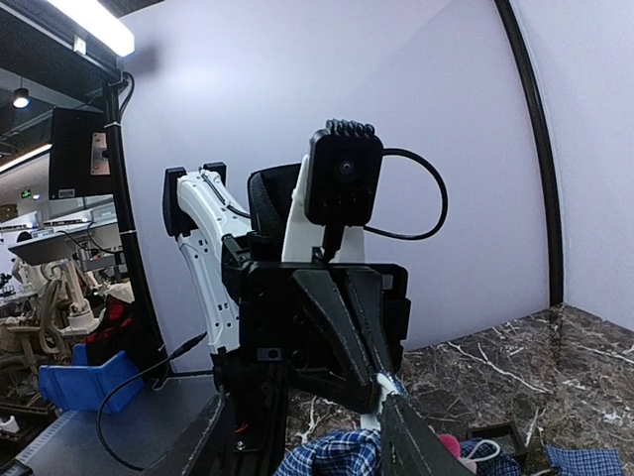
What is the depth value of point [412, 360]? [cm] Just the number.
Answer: 64.2
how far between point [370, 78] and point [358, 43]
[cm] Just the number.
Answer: 9.3
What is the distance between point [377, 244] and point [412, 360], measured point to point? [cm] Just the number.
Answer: 25.6
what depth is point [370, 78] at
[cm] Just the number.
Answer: 68.1
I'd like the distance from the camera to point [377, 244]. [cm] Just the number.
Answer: 71.8
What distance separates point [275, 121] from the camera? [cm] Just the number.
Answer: 68.8
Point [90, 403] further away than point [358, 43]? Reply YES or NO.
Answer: NO
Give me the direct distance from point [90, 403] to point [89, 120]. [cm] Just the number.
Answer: 68.2
